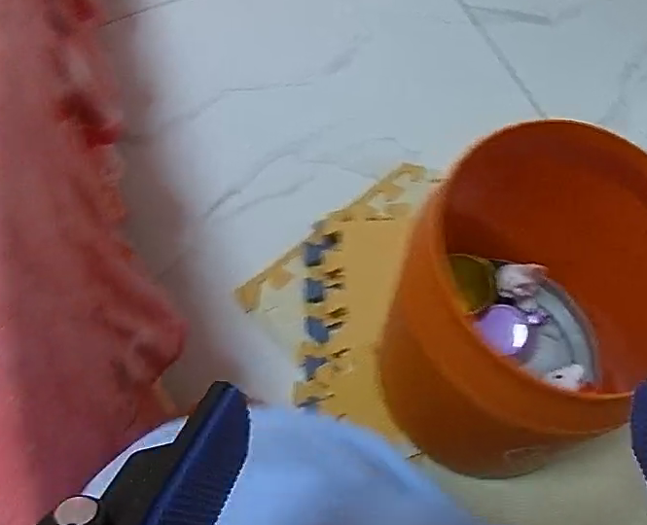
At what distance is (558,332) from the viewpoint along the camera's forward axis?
0.62 m

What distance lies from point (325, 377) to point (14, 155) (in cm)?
45.2

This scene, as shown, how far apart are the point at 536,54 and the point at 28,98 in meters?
0.81

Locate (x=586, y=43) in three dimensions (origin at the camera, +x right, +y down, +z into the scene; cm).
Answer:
(44.8, -38.7, 92.4)

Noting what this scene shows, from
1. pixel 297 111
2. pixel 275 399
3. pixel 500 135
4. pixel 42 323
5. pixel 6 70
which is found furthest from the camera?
pixel 297 111

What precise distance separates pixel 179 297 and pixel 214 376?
112 mm

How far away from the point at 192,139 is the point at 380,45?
0.34 metres

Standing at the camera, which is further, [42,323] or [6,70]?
[6,70]

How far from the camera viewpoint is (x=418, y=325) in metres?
0.40

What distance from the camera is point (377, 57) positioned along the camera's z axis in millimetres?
899

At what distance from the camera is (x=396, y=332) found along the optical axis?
1.552 ft

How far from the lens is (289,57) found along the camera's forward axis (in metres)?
0.90

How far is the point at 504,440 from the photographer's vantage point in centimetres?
40.9

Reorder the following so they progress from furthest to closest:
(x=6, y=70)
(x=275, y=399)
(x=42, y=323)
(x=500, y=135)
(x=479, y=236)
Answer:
(x=275, y=399)
(x=479, y=236)
(x=500, y=135)
(x=6, y=70)
(x=42, y=323)

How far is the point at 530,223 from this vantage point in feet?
1.85

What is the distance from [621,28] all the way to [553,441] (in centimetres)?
87.6

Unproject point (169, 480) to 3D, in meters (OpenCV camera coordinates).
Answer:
(-0.024, 0.033, 0.085)

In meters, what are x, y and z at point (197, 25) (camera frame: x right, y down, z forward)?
(-0.221, -0.387, 0.931)

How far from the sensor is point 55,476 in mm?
219

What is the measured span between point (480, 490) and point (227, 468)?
576 mm

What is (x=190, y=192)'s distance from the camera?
80.0 centimetres

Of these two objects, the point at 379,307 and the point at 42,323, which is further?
the point at 379,307

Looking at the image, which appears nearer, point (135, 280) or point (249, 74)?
point (135, 280)
